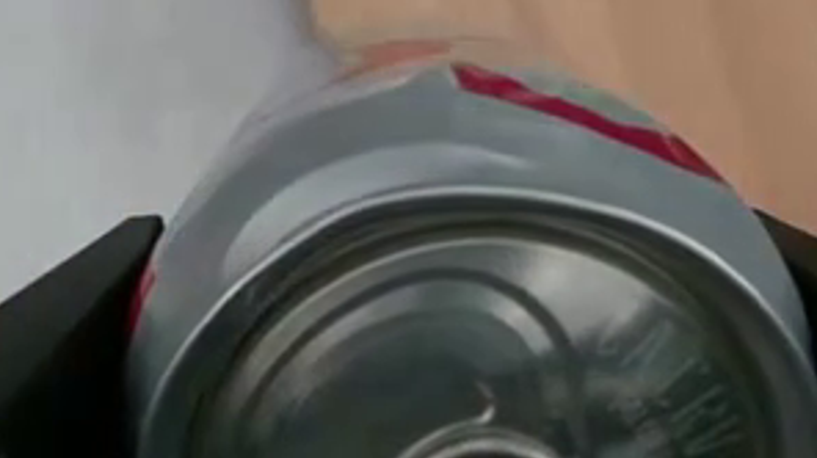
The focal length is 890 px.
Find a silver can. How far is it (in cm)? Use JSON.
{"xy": [481, 412], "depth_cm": 7.4}
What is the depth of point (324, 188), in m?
0.077
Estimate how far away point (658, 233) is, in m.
0.073
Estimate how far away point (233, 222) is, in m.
0.080
